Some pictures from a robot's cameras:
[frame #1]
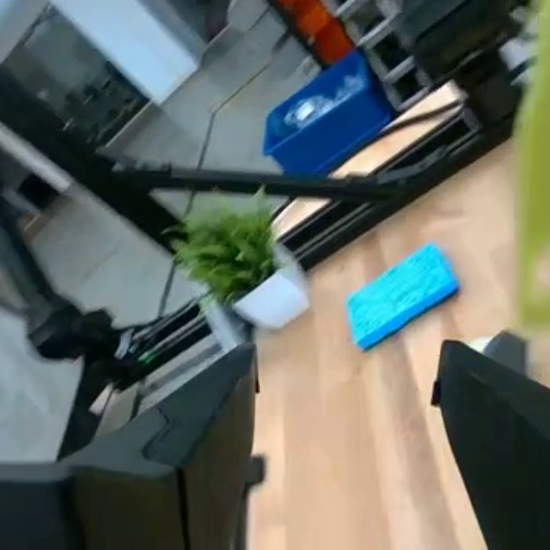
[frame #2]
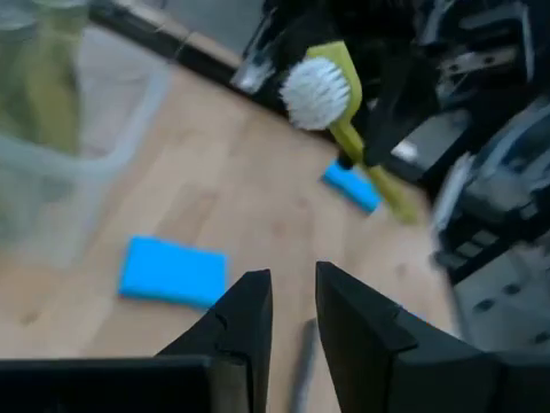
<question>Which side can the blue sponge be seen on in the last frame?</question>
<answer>left</answer>
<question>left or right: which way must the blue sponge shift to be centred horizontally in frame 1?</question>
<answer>left</answer>
